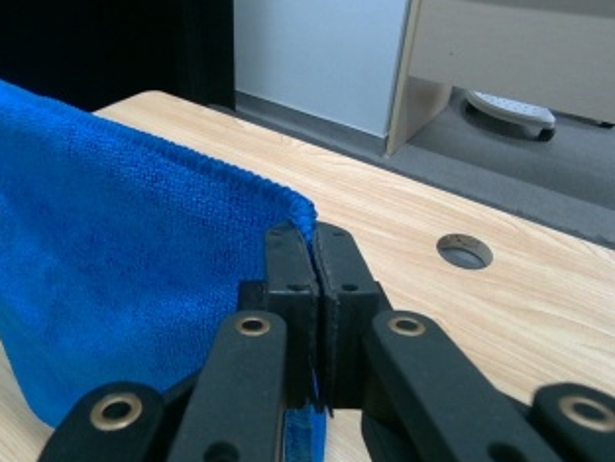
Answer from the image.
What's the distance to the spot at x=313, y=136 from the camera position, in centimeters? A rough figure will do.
179 centimeters

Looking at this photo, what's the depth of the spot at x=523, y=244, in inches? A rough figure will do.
17 inches

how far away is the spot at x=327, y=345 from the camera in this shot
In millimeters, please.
79 millimeters

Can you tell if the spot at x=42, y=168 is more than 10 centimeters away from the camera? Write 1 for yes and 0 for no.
1

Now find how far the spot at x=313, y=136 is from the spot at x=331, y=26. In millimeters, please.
425 millimeters

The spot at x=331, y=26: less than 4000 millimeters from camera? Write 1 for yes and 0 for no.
1

